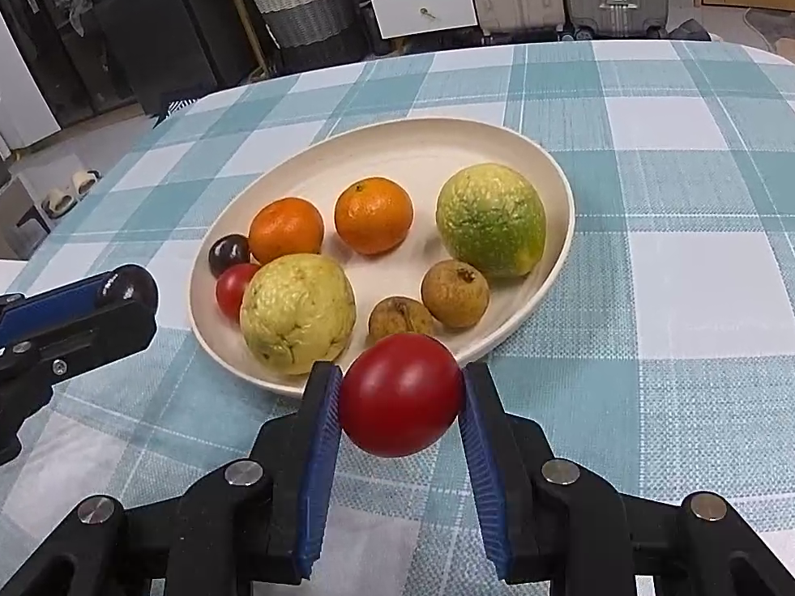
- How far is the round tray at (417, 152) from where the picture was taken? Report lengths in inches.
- Roughly 13.2 inches.
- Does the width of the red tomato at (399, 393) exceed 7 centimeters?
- No.
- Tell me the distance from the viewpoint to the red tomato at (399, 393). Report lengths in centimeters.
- Roughly 11.1 centimeters.
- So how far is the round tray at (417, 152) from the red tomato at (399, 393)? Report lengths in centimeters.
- Roughly 24.6 centimeters.
